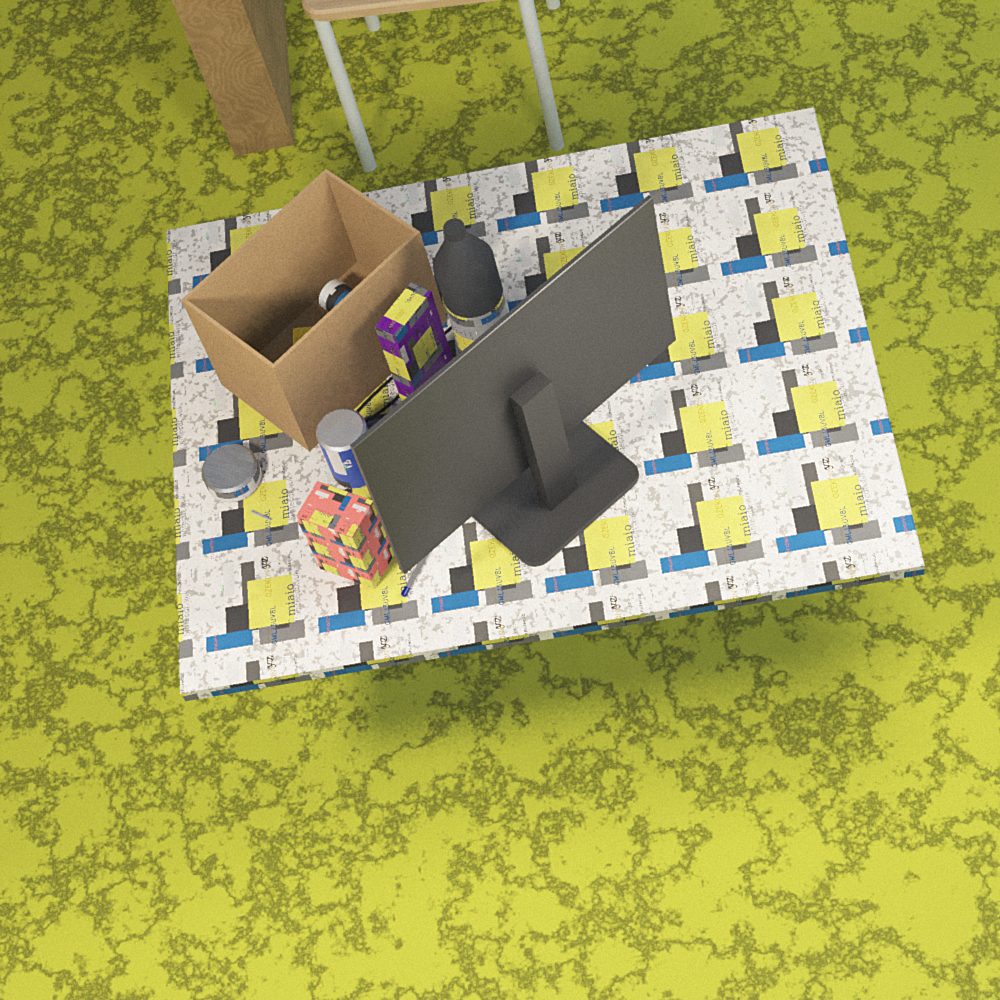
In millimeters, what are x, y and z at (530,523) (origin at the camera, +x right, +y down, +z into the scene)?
(44, 34, 3170)

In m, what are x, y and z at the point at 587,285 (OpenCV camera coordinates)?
(0.116, -0.283, 2.930)

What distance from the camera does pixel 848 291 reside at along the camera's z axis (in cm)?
330.1

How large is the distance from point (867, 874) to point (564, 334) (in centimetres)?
110.0

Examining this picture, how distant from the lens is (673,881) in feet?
11.675

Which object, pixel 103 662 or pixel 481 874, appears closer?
pixel 481 874

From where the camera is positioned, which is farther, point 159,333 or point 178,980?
point 159,333

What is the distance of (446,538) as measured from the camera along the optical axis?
307.2cm

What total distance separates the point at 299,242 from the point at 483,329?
0.334 m

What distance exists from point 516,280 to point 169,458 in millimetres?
1017

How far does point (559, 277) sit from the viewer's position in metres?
2.871

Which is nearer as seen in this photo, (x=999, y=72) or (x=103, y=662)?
(x=103, y=662)

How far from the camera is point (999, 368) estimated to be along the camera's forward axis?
3.961m

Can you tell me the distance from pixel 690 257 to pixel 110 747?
1342 mm

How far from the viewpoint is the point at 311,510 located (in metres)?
3.076

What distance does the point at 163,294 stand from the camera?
14.321ft

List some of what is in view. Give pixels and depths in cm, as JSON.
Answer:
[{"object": "bottle", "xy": [468, 283], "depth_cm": 312.8}]

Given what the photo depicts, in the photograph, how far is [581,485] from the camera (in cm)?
318.9
